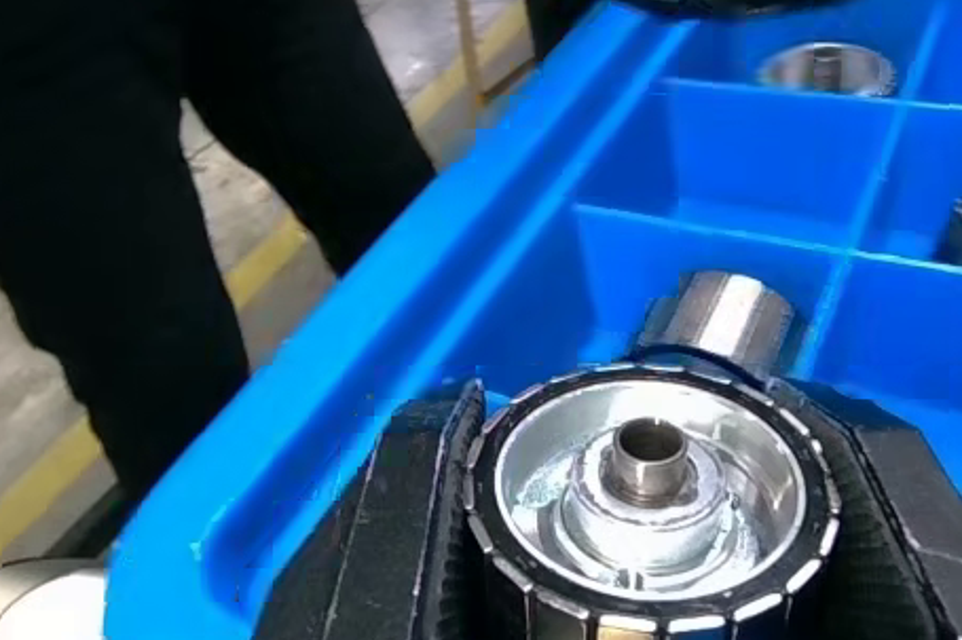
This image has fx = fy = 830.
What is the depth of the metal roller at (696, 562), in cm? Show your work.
Actual size ≈ 3.0 cm
Edge pixels: (483, 562), (821, 562)
Apparent size = 821 − 483 = 338 px
Distance = focal length × actual size ÷ apparent size = 830 × 3.0 ÷ 338 = 7.4 cm
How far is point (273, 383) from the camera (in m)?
0.12
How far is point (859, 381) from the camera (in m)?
0.16
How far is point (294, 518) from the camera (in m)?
0.12
